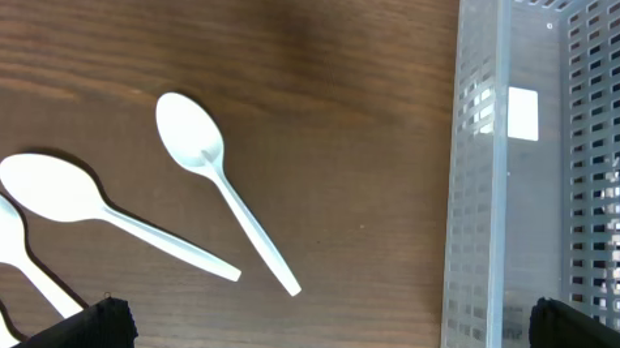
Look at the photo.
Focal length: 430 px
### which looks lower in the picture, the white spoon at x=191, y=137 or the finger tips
In the picture, the finger tips appear lower than the white spoon at x=191, y=137.

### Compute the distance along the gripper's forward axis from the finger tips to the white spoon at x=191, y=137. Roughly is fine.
Ignoring sideways offset, the white spoon at x=191, y=137 is ahead of the fingertips along the tool axis by 21 cm.

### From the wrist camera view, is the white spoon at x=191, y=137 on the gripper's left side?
Yes

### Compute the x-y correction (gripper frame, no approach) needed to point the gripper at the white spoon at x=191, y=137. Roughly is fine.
The alignment correction needed for the white spoon at x=191, y=137 in the gripper frame is 10 cm left and 4 cm down.

